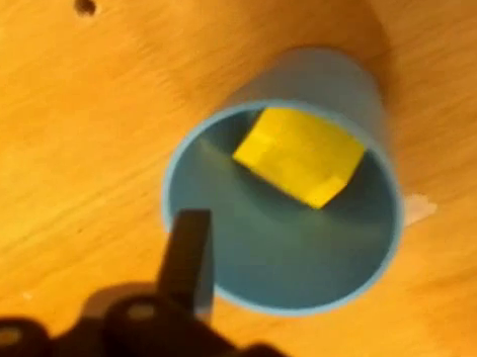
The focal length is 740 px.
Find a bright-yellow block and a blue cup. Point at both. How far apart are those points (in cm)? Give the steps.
Bright-yellow block: at (302, 157), depth ~ 25.2 cm
Blue cup: at (293, 262), depth ~ 24.6 cm
Gap across the image ~ 3.5 cm
Depth gap = 25.2 - 24.6 = 0.6 cm
Distance = sqrt(gap across the image**2 + depth gap**2) = sqrt(3.5**2 + 0.6**2) = 3.6 cm
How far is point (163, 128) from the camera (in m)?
0.319
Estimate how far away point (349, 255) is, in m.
0.240
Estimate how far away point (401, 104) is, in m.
0.294
